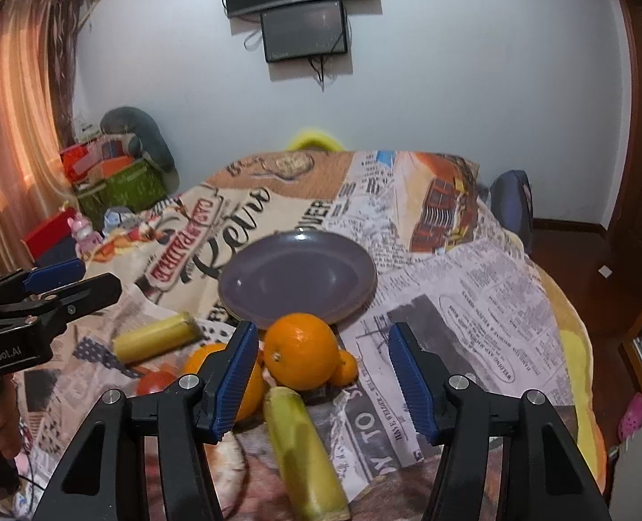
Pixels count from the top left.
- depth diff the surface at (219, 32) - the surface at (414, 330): 0.738m
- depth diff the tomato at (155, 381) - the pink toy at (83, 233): -0.546m
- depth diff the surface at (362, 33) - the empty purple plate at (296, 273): 0.614m
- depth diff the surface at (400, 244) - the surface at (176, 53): -0.680m
